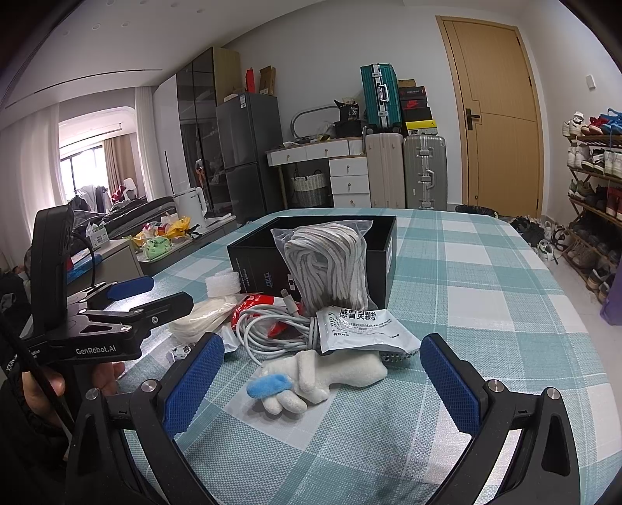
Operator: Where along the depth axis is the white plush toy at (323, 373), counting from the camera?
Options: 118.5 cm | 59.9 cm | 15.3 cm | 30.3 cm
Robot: 15.3 cm
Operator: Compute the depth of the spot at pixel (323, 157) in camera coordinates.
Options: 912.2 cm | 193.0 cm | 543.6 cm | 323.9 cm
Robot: 193.0 cm
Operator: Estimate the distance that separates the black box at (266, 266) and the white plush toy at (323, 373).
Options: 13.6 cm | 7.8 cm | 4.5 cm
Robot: 13.6 cm
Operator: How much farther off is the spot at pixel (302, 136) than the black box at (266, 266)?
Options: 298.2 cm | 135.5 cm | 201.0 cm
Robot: 201.0 cm
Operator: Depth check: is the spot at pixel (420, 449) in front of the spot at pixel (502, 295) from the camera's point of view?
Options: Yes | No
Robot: Yes
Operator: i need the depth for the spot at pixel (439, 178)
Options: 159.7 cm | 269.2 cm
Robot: 159.7 cm
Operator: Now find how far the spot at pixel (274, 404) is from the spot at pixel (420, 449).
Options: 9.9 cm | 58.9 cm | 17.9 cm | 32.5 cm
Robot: 9.9 cm
